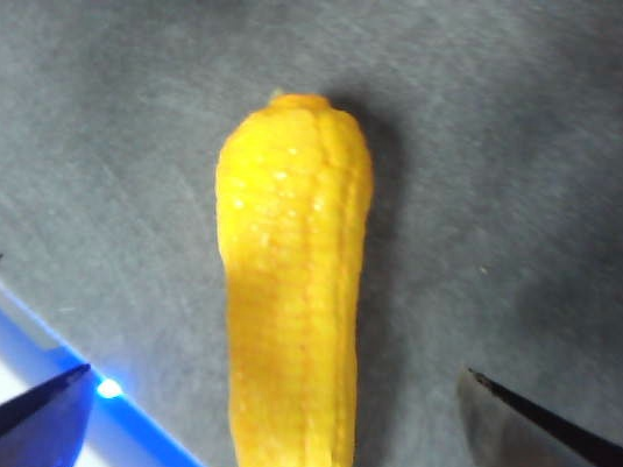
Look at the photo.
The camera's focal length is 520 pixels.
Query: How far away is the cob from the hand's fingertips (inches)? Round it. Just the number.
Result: 1
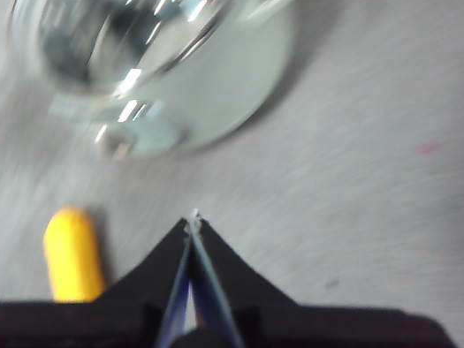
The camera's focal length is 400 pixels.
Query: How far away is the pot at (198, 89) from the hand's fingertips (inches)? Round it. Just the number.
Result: 8
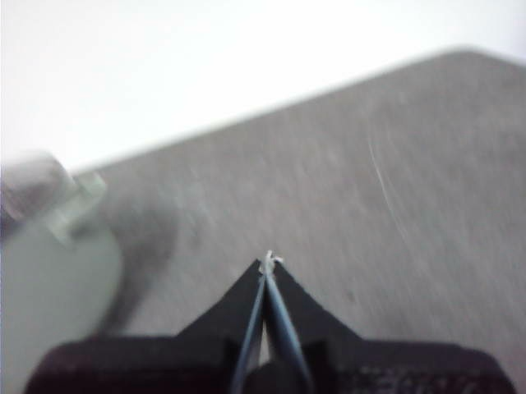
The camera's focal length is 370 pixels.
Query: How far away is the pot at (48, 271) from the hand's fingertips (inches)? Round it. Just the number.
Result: 10
